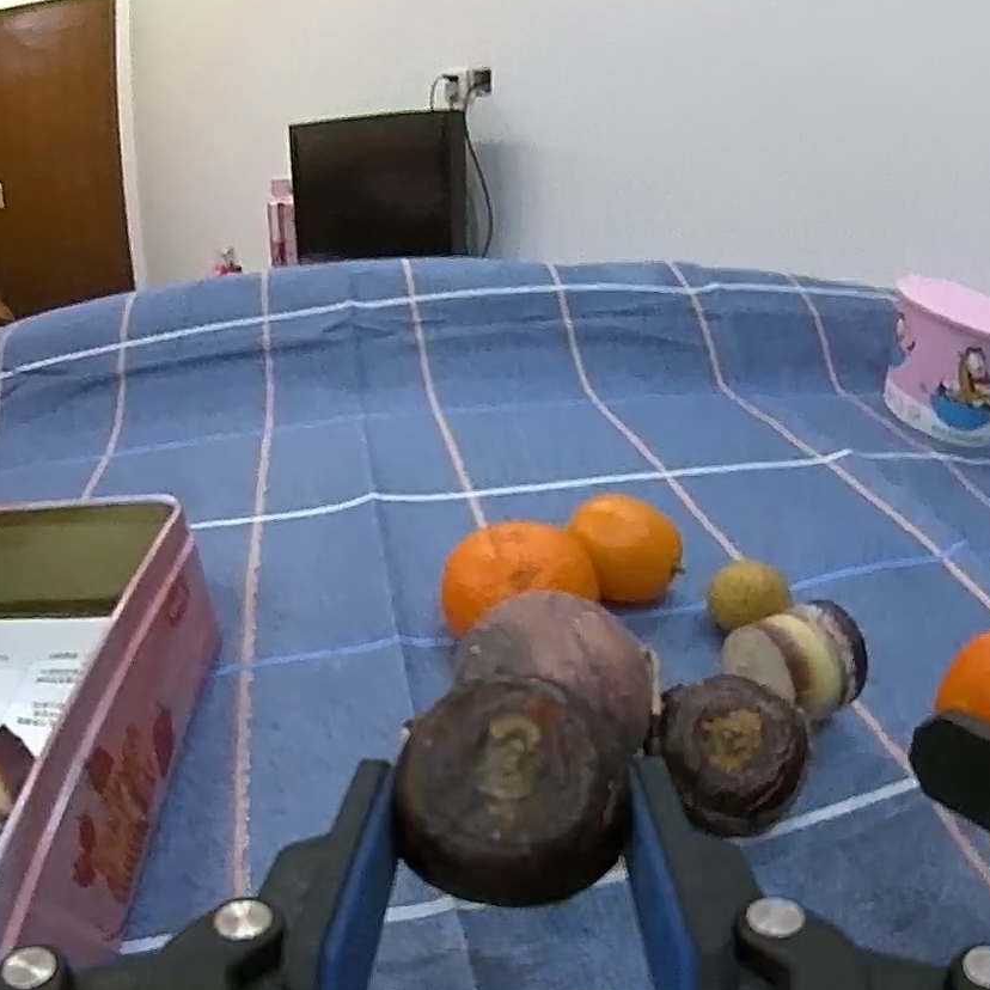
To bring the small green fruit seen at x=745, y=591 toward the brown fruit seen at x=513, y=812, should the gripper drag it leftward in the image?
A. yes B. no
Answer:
A.
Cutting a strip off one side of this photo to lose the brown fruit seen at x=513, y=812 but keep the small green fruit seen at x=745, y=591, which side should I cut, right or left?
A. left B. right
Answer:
A.
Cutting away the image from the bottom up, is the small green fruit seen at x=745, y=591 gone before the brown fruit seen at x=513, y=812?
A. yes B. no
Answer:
B.
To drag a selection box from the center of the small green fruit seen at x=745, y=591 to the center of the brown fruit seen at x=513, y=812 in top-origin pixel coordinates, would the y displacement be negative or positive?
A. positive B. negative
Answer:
A.
